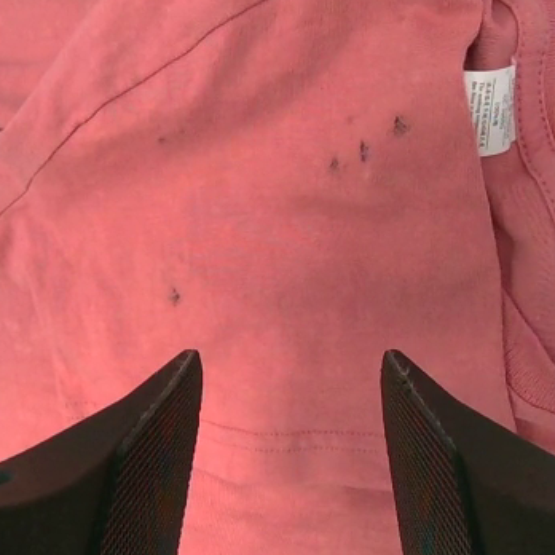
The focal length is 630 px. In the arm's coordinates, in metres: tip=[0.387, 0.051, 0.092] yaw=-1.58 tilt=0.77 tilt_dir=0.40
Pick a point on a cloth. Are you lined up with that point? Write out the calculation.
Cloth: pixel (91, 149)
Spot straight below the gripper: (364, 305)
Offset right in the image ≈ -0.093 m
Offset up in the image ≈ 0.052 m
Image right, in the arm's axes = (cos(yaw), sin(yaw)) = (cos(-1.58), sin(-1.58)) = (-0.009, -1.000)
Image up, in the arm's axes = (-sin(yaw), cos(yaw)) = (1.000, -0.009)
Move = offset right * image right + offset up * image up = -0.093 * (-0.009, -1.000) + 0.052 * (1.000, -0.009) = (0.053, 0.093) m
New position = tip + move = (0.387, 0.051) + (0.053, 0.093) = (0.440, 0.144) m
Distance to move = sqrt(0.053^2 + 0.093^2) = 0.107 m
Lined up (within 0.02 m)? 0.107 >= 0.02, so no
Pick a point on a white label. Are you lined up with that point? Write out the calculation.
White label: pixel (492, 88)
Spot straight below the gripper: (364, 305)
Offset right in the image ≈ 0.038 m
Offset up in the image ≈ 0.067 m
Image right, in the arm's axes = (cos(yaw), sin(yaw)) = (cos(-1.58), sin(-1.58)) = (-0.009, -1.000)
Image up, in the arm's axes = (-sin(yaw), cos(yaw)) = (1.000, -0.009)
Move = offset right * image right + offset up * image up = 0.038 * (-0.009, -1.000) + 0.067 * (1.000, -0.009) = (0.067, -0.039) m
New position = tip + move = (0.387, 0.051) + (0.067, -0.039) = (0.454, 0.012) m
Distance to move = sqrt(0.067^2 + (-0.039)^2) = 0.078 m
Lined up (within 0.02 m)? 0.078 >= 0.02, so no
